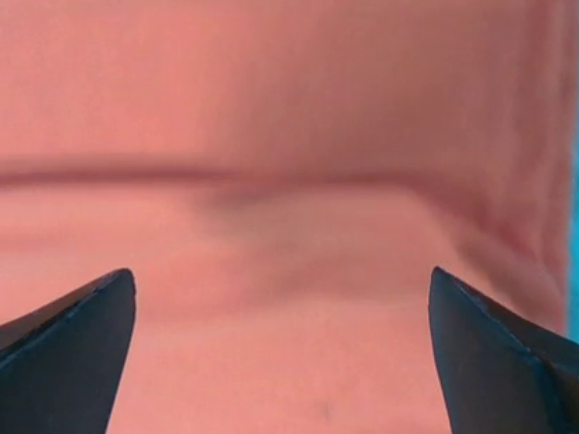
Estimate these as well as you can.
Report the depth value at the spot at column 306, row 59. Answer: 0.151 m
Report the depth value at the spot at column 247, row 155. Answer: 0.169 m
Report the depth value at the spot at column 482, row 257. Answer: 0.171 m
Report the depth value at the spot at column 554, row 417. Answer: 0.074 m
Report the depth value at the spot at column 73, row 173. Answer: 0.184 m
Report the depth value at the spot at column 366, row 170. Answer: 0.164 m
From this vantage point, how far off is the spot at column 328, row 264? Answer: 0.183 m
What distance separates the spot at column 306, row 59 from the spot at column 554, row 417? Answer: 0.110 m
